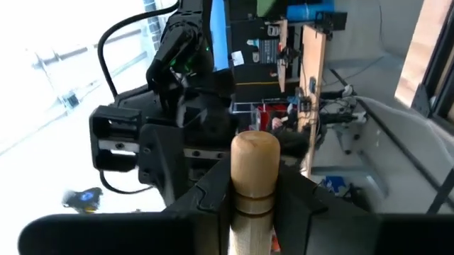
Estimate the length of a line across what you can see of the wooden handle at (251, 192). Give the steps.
Physical span: about 1.4 cm
Endpoints: (235, 192), (274, 193)
Span in the image = sqrt((274 - 235)^2 + (193 - 192)^2) = 39 px
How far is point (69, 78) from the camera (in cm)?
249.7
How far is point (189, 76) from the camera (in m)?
0.279
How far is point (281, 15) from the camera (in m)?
3.917
